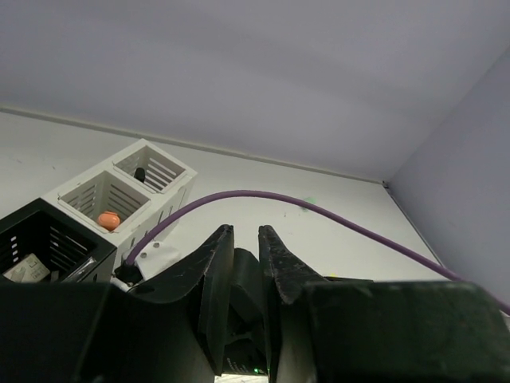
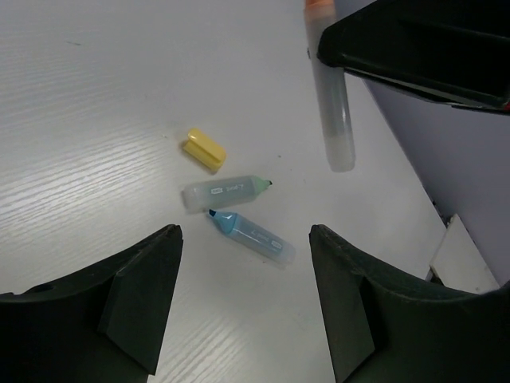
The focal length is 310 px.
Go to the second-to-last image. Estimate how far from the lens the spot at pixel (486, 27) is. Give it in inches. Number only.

30

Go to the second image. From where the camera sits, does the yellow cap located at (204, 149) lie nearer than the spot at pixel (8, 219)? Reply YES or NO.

NO

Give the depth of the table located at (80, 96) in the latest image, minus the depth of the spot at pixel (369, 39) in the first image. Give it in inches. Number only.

-18

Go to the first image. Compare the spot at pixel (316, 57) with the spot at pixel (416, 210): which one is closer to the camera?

spot at pixel (316, 57)

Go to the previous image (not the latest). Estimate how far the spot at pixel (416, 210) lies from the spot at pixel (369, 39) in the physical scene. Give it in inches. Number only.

22

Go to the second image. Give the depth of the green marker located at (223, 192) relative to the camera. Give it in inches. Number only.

12

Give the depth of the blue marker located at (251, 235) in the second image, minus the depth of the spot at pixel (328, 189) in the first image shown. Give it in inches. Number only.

-23

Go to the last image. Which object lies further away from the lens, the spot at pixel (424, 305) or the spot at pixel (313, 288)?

spot at pixel (313, 288)

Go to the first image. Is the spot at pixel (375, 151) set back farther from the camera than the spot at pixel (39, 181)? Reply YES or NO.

YES

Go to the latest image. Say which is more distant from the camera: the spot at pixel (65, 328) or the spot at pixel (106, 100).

spot at pixel (106, 100)

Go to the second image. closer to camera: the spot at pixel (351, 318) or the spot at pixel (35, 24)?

spot at pixel (351, 318)

